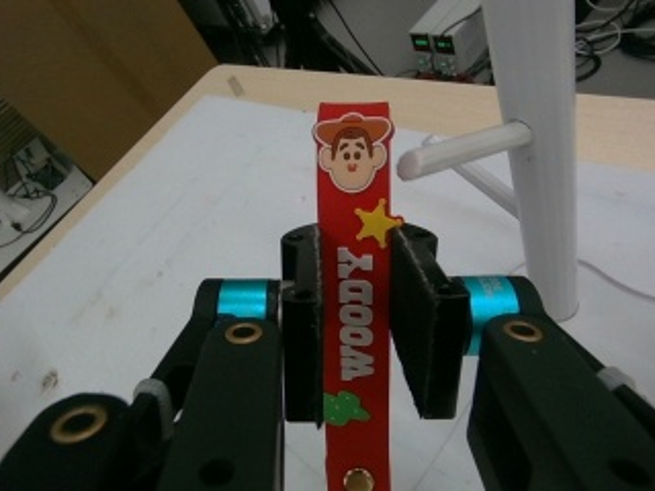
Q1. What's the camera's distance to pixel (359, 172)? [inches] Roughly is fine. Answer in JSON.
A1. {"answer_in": 4}

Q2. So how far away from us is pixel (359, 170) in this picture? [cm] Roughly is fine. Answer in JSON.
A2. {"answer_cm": 9}

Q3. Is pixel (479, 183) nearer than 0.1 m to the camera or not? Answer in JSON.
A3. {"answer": false}

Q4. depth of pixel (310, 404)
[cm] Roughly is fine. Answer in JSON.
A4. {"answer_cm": 8}

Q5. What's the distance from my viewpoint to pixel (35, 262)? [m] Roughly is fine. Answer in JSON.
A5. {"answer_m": 0.52}

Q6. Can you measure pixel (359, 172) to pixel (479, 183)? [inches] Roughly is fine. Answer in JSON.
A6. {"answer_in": 4}

